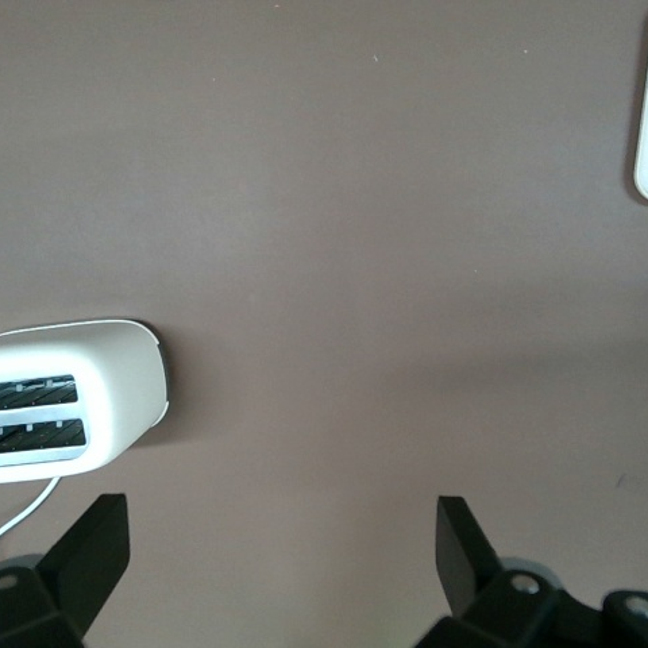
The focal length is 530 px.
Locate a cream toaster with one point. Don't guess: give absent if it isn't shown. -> 19,407
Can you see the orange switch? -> No.
